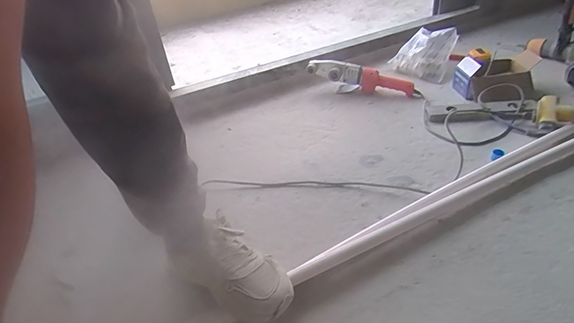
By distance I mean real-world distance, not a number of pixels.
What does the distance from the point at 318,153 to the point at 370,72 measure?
0.377 m

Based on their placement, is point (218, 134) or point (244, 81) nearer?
point (218, 134)

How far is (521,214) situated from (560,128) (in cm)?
33.1

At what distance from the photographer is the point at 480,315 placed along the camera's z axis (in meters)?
0.609

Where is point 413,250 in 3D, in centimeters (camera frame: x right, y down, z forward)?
(24.0, 16.8, 72.0)

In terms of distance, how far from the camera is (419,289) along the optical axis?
66.0cm

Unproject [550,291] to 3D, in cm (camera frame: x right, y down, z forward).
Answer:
(43.9, 21.6, 63.1)

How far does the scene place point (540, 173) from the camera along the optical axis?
2.842 feet

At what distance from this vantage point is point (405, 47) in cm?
137.3

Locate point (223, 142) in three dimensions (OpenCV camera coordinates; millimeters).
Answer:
(-182, -54, 1082)

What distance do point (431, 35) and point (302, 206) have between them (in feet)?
2.770

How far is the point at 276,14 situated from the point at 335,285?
182.6cm

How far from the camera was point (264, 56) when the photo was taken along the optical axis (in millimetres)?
1725

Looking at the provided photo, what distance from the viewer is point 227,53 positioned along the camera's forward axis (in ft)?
5.617

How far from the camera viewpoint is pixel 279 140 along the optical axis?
3.501ft

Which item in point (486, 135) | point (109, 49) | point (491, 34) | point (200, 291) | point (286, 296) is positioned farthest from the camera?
point (491, 34)

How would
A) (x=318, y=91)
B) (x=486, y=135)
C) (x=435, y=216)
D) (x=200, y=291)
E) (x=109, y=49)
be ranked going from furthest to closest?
1. (x=318, y=91)
2. (x=486, y=135)
3. (x=435, y=216)
4. (x=200, y=291)
5. (x=109, y=49)

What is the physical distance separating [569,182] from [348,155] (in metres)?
0.494

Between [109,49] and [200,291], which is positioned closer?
[109,49]

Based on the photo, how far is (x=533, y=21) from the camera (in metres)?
1.297

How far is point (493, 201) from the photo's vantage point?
31.91 inches

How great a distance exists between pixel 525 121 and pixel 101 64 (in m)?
1.027

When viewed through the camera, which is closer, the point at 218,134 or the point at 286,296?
the point at 286,296
